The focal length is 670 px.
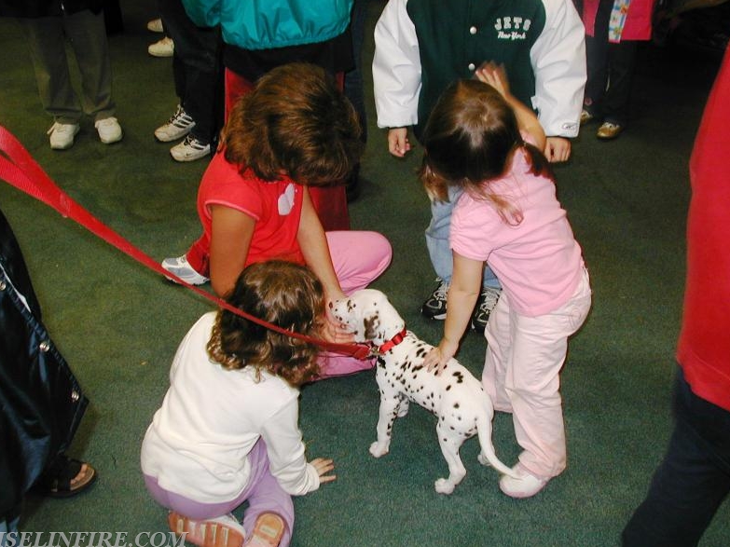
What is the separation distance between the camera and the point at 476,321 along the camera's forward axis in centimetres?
238

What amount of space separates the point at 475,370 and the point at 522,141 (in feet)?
3.07

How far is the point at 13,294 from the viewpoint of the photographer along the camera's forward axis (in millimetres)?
1154

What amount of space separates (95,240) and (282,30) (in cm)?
129

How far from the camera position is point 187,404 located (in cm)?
156

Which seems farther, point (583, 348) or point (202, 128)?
point (202, 128)

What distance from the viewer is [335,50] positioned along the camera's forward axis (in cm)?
226

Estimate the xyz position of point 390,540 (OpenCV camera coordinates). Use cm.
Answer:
(7, 70, 177)

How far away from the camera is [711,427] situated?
3.63ft

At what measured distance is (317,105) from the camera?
1.66 meters

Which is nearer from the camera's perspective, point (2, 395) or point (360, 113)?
point (2, 395)

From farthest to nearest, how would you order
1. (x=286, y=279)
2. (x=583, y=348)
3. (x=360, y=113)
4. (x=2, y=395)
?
(x=360, y=113)
(x=583, y=348)
(x=286, y=279)
(x=2, y=395)

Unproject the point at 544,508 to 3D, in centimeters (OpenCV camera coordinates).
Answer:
(49, 64, 185)

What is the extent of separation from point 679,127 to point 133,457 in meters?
3.28

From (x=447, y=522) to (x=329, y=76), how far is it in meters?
1.23

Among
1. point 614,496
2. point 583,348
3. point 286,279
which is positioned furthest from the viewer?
point 583,348

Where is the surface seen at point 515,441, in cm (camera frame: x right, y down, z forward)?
(45, 51, 204)

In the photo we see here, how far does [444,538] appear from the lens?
1781 millimetres

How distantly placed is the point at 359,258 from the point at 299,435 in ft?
2.78

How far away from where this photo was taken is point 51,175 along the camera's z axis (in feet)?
10.9

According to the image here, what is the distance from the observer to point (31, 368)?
1.19 m

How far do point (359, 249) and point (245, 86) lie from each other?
0.70 metres

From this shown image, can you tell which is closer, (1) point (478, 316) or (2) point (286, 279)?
(2) point (286, 279)
